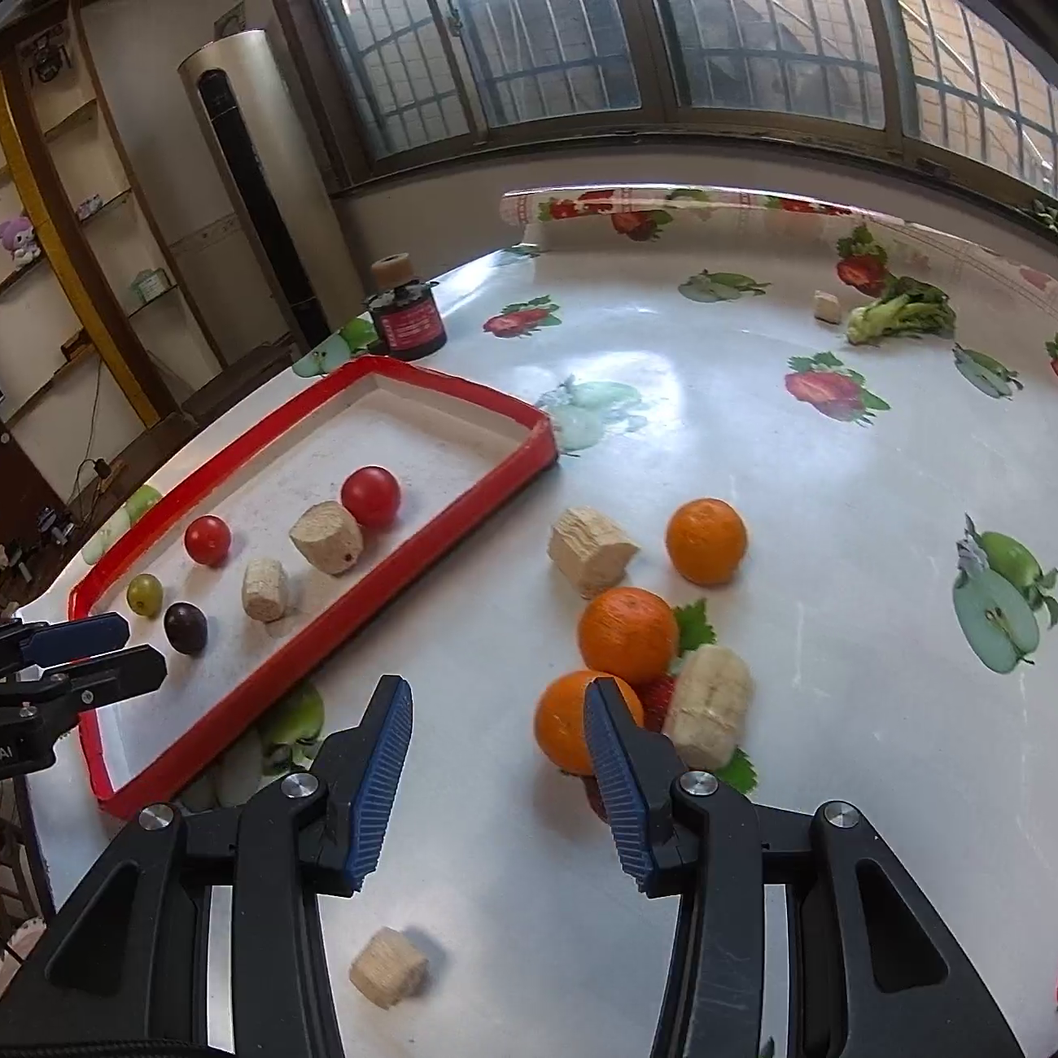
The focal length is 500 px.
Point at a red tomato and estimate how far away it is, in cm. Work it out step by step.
Pixel: (369, 494)
Opposite edges: (351, 474), (395, 519)
Size in the image = sqrt((395 - 351)**2 + (519 - 474)**2) = 63 px
Real size ~ 3.4 cm
Distance = focal length * real size / size in the image = 500 * 3.4 / 63 = 27.0 cm
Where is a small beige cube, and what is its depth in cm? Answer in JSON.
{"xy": [388, 971], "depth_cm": 11.1}
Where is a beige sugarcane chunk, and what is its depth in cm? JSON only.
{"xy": [325, 534], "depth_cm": 23.1}
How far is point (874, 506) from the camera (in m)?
0.20
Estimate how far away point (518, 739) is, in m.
0.18
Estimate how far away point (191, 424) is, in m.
1.59
